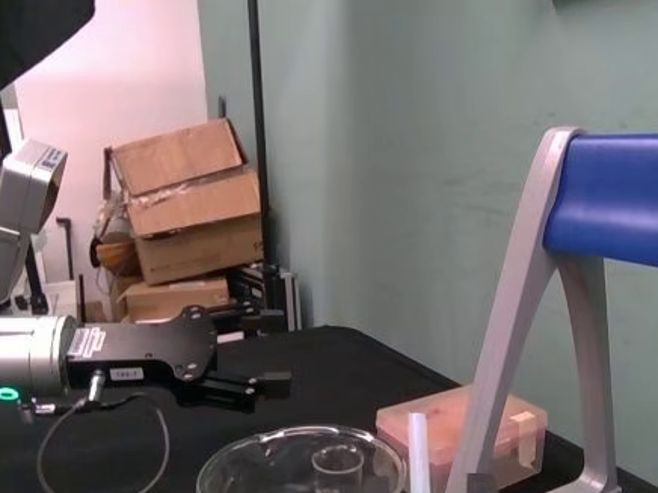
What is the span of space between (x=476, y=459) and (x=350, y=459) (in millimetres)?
86

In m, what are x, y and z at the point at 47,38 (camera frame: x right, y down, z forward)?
(-0.518, -0.384, 1.189)

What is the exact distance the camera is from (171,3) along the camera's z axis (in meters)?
2.57

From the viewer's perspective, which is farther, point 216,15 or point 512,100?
point 216,15

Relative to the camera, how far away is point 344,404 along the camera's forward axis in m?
0.61

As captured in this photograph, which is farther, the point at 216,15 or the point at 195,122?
the point at 195,122

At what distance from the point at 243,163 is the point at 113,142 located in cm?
91.3

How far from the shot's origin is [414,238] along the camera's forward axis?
1.23m

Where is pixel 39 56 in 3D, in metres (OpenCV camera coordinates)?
(-0.530, -0.349, 1.183)

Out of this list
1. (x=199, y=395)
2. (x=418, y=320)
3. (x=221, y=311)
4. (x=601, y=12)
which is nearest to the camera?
(x=199, y=395)

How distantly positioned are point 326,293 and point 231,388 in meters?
1.29

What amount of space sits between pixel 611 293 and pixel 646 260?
0.55m

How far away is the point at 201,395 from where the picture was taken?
0.40 metres

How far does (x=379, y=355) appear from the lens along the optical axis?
0.77 metres

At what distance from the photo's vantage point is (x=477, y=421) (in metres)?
0.35

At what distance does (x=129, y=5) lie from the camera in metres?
2.51

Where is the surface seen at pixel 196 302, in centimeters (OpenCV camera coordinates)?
(-38.7, 16.9, 180.3)

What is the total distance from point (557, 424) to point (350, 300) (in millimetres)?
735

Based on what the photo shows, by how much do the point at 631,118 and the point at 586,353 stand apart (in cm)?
45.4

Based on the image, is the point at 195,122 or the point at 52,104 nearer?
the point at 52,104

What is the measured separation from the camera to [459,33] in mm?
1023

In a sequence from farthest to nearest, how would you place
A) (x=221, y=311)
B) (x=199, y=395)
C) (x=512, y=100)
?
(x=512, y=100) > (x=221, y=311) > (x=199, y=395)

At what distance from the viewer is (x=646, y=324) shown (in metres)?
0.73
